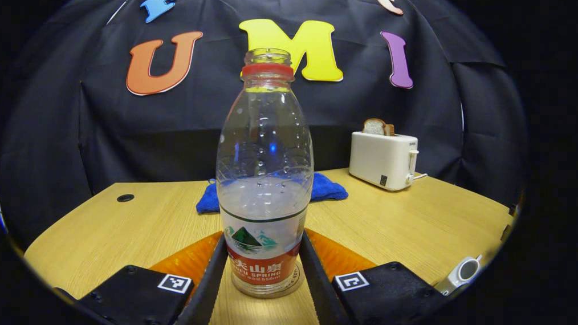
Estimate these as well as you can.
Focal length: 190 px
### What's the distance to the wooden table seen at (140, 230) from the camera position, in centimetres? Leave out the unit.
21.2

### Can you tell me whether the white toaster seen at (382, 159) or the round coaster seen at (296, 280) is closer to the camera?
round coaster

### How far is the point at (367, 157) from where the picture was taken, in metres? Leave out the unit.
0.470

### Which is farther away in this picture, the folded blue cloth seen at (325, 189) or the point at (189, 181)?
point at (189, 181)

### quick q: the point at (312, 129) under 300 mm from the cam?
Nope.

